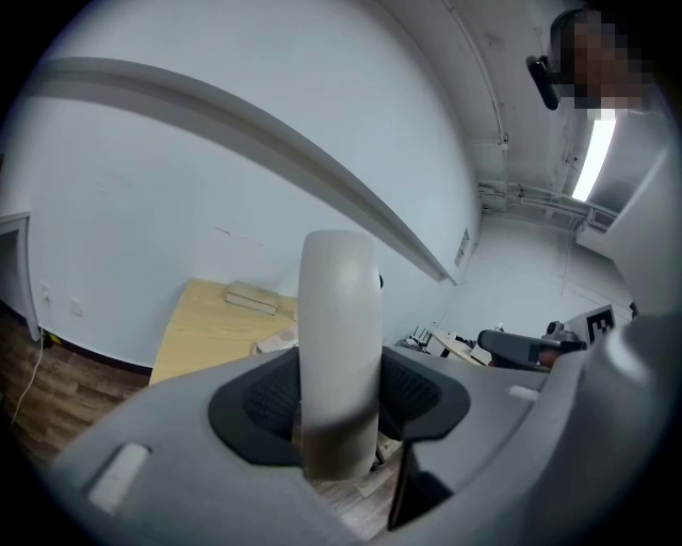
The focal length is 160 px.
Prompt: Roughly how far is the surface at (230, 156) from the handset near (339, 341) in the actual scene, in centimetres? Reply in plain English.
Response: In the real scene, the surface at (230, 156) and the handset near (339, 341) are separated by 86.4cm, point to point.

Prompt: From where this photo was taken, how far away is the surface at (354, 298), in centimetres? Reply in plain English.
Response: From the viewpoint of this photo, the surface at (354, 298) is 8.4cm away.

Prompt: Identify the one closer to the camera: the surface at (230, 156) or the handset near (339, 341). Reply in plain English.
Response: Comparing the surface at (230, 156) and the handset near (339, 341), the smaller distance from the camera belongs to the handset near (339, 341).

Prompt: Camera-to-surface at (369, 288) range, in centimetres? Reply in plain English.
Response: Looking through the camera, the surface at (369, 288) is about 8.9cm away.

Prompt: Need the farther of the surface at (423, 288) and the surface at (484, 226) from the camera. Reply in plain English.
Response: Looking at the surface at (423, 288) and the surface at (484, 226), the one further back is the surface at (484, 226).

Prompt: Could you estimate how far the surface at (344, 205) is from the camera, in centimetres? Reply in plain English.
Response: The camera sees the surface at (344, 205) at a depth of 97.2cm.

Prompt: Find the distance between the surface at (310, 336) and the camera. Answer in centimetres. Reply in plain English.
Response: Along the camera's viewing axis, the surface at (310, 336) is 8.0cm out.

